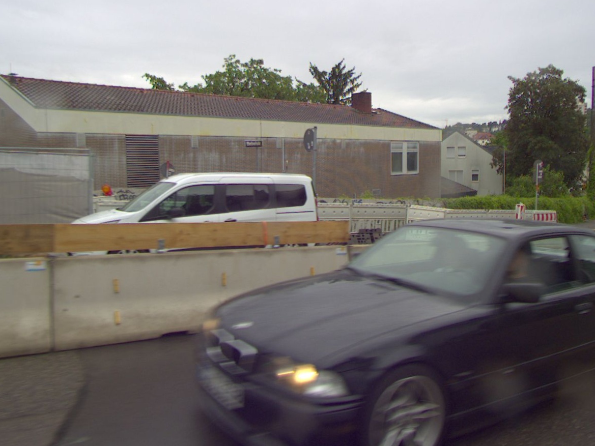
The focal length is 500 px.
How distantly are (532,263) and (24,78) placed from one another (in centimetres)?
2256

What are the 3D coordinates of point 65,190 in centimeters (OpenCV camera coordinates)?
(-450, -61, 965)

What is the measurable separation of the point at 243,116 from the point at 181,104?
2.97m

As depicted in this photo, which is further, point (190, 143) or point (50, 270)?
point (190, 143)

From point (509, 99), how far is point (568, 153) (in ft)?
28.8

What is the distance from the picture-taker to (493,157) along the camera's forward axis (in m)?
54.8

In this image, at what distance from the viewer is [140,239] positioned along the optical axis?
5.24m

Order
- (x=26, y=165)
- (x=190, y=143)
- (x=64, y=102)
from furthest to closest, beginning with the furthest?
(x=190, y=143)
(x=64, y=102)
(x=26, y=165)

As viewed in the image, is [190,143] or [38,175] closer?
[38,175]

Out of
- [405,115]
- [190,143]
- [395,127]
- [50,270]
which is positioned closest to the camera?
[50,270]

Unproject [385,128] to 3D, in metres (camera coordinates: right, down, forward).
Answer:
(5.63, -5.78, 31.81)

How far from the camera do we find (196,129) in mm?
22250

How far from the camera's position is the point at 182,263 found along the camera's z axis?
540 cm

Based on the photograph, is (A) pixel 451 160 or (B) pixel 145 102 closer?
(B) pixel 145 102

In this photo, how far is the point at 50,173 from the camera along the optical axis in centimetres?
951

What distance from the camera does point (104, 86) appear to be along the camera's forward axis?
24018 mm

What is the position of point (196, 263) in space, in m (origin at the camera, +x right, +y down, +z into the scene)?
(-1.10, 0.43, 5.50)

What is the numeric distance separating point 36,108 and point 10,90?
114 inches

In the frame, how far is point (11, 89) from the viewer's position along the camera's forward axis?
1930cm

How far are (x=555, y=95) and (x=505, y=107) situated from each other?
6135 millimetres

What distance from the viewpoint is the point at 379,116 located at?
35000 millimetres

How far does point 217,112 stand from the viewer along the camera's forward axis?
2288 cm

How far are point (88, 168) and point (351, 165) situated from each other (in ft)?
70.6
